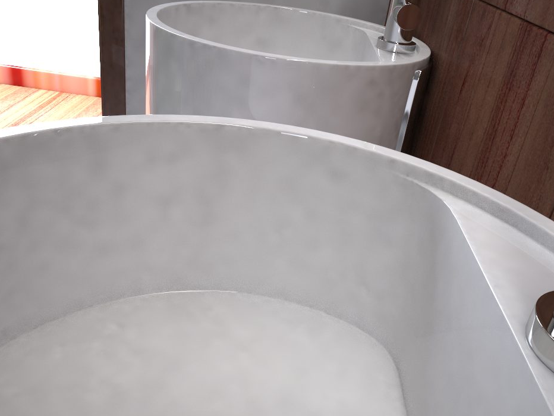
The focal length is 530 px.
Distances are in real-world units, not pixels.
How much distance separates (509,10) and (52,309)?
48cm

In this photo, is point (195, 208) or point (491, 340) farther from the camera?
point (195, 208)

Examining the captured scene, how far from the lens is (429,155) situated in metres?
0.70

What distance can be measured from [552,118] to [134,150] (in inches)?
12.0

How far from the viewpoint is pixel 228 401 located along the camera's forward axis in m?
0.36

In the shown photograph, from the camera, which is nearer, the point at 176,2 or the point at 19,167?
the point at 19,167

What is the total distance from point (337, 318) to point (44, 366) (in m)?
0.23

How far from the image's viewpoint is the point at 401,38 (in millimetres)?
755

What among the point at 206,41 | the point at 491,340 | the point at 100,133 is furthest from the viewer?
the point at 206,41

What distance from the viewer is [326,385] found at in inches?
15.1

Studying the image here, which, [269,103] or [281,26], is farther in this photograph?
[281,26]

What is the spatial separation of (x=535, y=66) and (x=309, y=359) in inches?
11.6

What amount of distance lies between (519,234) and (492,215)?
0.9 inches

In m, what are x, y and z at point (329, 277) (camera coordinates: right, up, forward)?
(0.04, -0.06, 0.44)

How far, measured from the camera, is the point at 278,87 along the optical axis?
0.61 metres

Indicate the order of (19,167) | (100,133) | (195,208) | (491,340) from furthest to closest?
1. (195,208)
2. (100,133)
3. (19,167)
4. (491,340)

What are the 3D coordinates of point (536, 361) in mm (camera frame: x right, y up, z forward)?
(108, -64, 220)

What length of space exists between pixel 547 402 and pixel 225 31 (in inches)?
33.5

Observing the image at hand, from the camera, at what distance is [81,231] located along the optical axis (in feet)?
1.28

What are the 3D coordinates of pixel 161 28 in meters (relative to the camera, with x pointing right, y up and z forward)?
(-0.14, 0.22, 0.66)

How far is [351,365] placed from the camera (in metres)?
0.40

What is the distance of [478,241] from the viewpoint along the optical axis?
302 millimetres

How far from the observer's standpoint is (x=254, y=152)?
1.31ft
